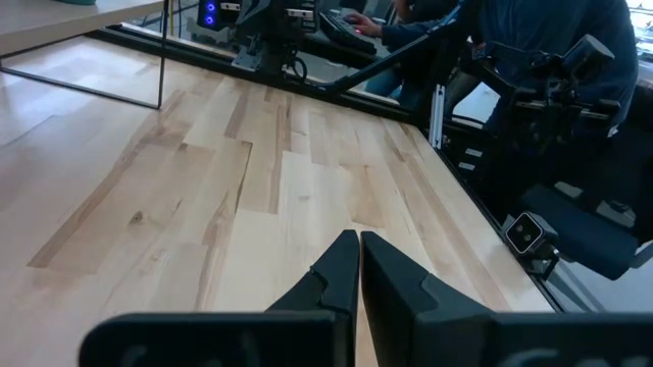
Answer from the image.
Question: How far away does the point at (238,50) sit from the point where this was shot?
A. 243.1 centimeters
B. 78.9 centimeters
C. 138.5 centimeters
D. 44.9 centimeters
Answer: B. 78.9 centimeters

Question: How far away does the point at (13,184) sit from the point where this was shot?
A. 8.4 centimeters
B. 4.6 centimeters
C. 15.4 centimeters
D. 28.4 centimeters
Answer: D. 28.4 centimeters

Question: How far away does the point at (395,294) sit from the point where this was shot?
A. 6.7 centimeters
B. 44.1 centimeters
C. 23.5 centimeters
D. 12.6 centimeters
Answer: A. 6.7 centimeters

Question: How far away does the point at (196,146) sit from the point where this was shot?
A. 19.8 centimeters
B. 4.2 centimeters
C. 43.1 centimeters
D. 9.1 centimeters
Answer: C. 43.1 centimeters

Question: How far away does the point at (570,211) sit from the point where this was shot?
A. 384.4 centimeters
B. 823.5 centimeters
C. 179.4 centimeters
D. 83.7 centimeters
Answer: C. 179.4 centimeters

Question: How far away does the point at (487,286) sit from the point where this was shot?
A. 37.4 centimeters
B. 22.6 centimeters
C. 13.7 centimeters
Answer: A. 37.4 centimeters

